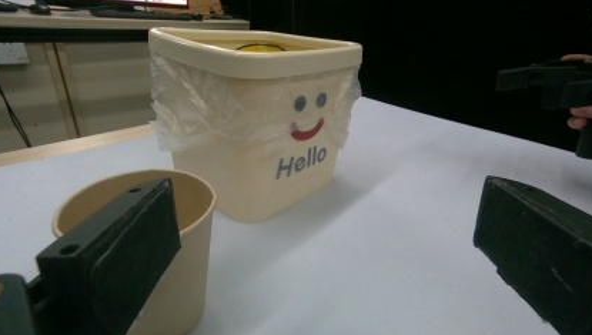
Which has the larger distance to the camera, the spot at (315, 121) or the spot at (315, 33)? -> The spot at (315, 33), by depth.
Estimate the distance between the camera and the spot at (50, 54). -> 115.6 centimeters from the camera.
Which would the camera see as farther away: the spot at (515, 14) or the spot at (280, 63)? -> My answer is the spot at (515, 14).
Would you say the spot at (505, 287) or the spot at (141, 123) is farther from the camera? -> The spot at (141, 123) is farther.
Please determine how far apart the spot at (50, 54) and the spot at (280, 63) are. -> Straight line: 135.5 centimeters.
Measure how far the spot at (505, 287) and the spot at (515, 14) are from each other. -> Around 102.2 centimeters, point to point.
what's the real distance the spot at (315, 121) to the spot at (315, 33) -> roughly 134.6 centimeters
